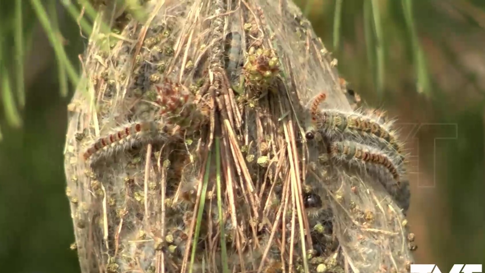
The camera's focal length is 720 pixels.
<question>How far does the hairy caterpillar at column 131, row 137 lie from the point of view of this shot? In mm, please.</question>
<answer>about 222 mm</answer>
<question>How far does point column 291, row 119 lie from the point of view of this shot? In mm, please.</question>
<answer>about 222 mm</answer>
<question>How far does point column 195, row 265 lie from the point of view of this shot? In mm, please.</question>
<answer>about 221 mm</answer>
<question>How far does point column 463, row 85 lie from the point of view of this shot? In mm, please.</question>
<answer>about 325 mm</answer>
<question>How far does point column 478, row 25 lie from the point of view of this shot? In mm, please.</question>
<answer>about 301 mm</answer>
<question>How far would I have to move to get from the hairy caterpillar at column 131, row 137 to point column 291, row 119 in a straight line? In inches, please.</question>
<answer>about 2.0 in</answer>
